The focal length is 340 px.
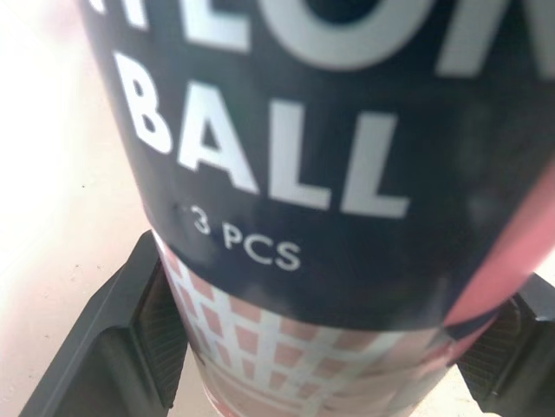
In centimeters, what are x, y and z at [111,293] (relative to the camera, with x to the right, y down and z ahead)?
(-3.0, 1.5, 6.1)

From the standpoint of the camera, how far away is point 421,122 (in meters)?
0.038

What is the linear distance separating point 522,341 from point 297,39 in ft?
0.202

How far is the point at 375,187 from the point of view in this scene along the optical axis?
0.042 metres

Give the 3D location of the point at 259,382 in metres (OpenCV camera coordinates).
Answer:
(-0.003, 0.031, 0.061)

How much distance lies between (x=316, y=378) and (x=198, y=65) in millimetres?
52

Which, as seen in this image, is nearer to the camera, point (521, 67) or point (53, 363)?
point (521, 67)

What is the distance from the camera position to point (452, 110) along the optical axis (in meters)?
0.037

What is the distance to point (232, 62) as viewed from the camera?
0.038m

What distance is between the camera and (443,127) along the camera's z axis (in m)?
0.038

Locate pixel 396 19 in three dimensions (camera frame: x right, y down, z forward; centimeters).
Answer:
(1.1, -1.8, 3.3)

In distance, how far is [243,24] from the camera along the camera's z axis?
3.6 centimetres

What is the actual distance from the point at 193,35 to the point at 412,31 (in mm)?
23

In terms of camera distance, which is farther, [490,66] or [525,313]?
[525,313]

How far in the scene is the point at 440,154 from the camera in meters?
0.039

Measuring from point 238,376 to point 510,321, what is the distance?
0.050 meters

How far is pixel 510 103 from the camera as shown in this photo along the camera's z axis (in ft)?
0.120

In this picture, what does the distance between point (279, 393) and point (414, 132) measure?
0.050 m

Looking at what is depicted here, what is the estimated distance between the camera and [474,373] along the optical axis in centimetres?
6.8

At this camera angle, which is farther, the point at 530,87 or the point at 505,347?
the point at 505,347
